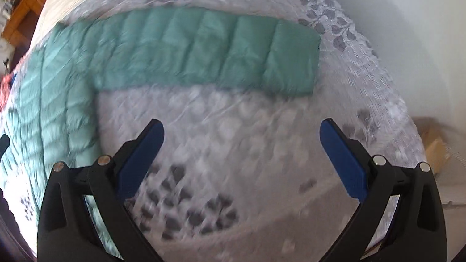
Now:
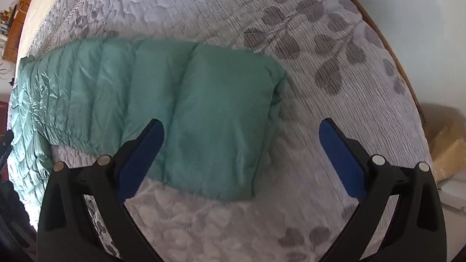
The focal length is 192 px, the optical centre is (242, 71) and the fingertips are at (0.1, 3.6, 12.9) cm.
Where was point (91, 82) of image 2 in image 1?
[191, 33]
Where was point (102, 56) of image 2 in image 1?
[204, 18]
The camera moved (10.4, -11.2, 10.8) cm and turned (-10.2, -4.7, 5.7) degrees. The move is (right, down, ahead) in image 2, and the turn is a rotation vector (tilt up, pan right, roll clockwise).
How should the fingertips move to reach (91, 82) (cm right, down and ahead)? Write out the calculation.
In image 1: (191, 33)
Lens distortion: too large to triangulate
Estimated depth ≈ 14.8 cm
Right of the camera ≈ -15.2 cm
Down from the camera ≈ 1.2 cm
From the fingertips = (right, down, depth) − fingertips = (-15.2, 1.2, 14.8) − (0.1, 3.6, 12.9) = (-15.3, -2.4, 1.9) cm
Between the fingers? no
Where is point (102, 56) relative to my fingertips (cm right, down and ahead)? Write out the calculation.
In image 1: (204, 18)
Lens distortion: too large to triangulate
Estimated depth ≈ 15.2 cm
Right of the camera ≈ -13.7 cm
Down from the camera ≈ -1.5 cm
From the fingertips = (right, down, depth) − fingertips = (-13.7, -1.5, 15.2) − (0.1, 3.6, 12.9) = (-13.8, -5.1, 2.3) cm
Between the fingers? no
